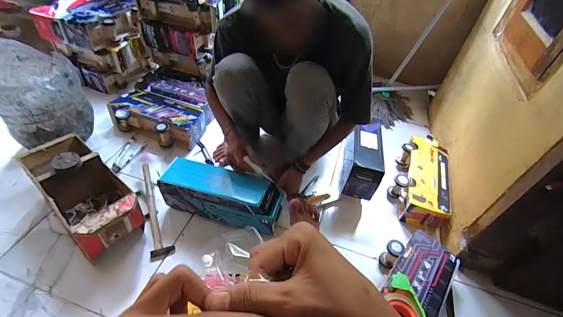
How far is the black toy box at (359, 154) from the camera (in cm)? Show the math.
Opposite edges: (372, 118), (361, 199)
Physical span across the line of sight ≈ 29.2 cm
Span in the image = √((372 − 361)² + (199 − 118)²) = 82 px
Focal length ≈ 290 px
Distance = focal length × physical span ÷ span in the image = 290 × 29.2 ÷ 82 = 103.3 cm
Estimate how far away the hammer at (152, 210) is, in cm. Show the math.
Opposite edges: (146, 163), (155, 260)
Physical span across the line of sight ≈ 30.9 cm
Span in the image = √((155 − 146)² + (260 − 163)²) = 97 px
Distance = focal length × physical span ÷ span in the image = 290 × 30.9 ÷ 97 = 92.4 cm
